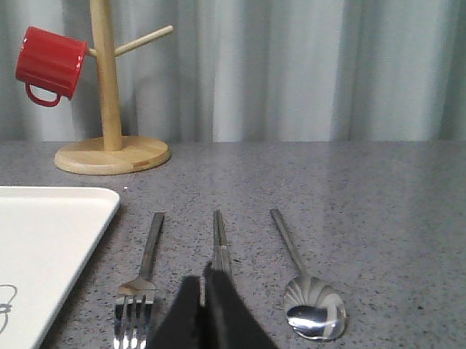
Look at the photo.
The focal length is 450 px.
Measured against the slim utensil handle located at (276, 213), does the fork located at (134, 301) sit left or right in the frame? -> Left.
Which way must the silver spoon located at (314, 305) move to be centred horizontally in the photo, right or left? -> Left.
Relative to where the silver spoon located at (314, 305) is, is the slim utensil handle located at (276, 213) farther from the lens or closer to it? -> Farther.
